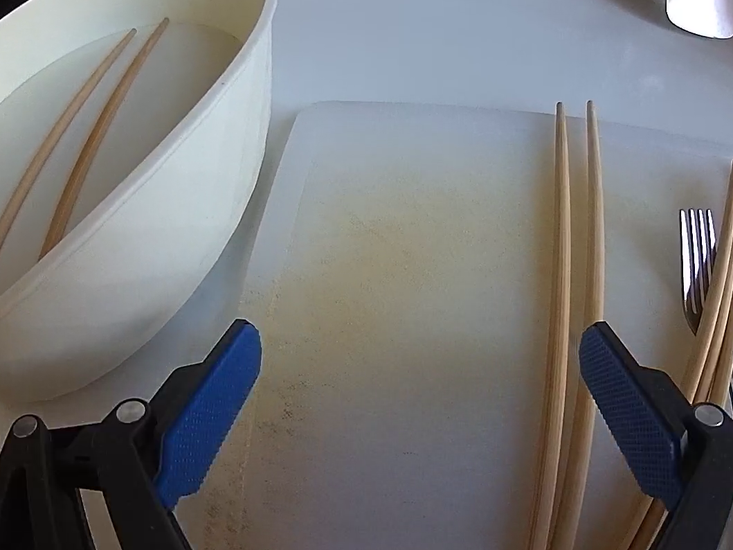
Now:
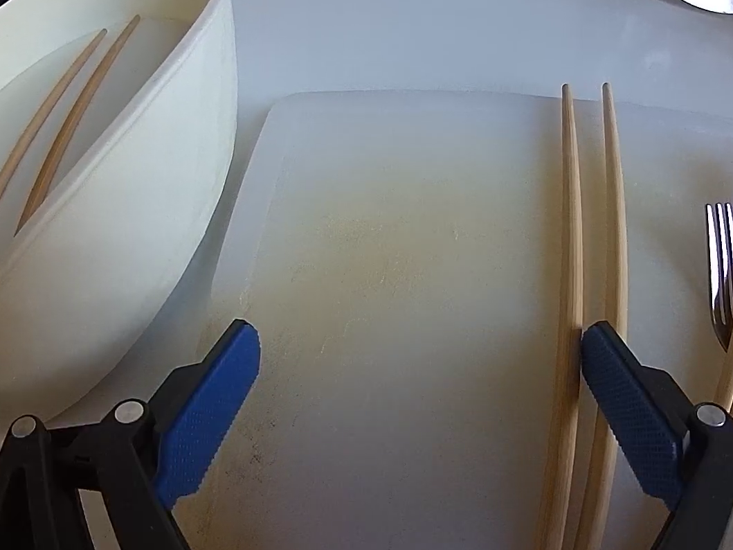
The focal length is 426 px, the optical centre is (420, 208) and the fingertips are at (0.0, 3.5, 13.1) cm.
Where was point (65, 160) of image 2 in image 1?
[101, 151]
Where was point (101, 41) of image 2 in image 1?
[130, 41]
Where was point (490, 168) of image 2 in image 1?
[493, 176]
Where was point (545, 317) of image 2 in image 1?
[537, 311]
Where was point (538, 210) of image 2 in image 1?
[535, 215]
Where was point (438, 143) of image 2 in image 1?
[448, 153]
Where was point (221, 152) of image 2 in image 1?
[256, 153]
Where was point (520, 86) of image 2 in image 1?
[520, 103]
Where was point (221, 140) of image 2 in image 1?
[258, 142]
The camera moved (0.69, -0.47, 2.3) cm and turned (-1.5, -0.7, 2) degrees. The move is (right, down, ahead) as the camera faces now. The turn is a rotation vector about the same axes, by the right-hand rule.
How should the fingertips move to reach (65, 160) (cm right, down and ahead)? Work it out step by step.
Match in image 1: (101, 151)
Lens distortion: too large to triangulate
Depth ~ 14.4 cm
Right of the camera ~ -16.4 cm
Down from the camera ~ -2.2 cm
Offset = (right, down, depth) - fingertips = (-16.4, -2.2, 14.4) - (0.0, 3.5, 13.1) = (-16.4, -5.7, 1.3) cm
Would the fingertips close on that exact spot? no
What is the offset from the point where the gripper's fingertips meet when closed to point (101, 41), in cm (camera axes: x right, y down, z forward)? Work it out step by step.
Match in image 1: (130, 41)
Lens distortion: too large to triangulate
Depth ~ 20.3 cm
Right of the camera ~ -20.8 cm
Down from the camera ~ -10.8 cm
Offset = (right, down, depth) - fingertips = (-20.8, -10.8, 20.3) - (0.0, 3.5, 13.1) = (-20.8, -14.3, 7.2) cm
Would the fingertips close on that exact spot? no
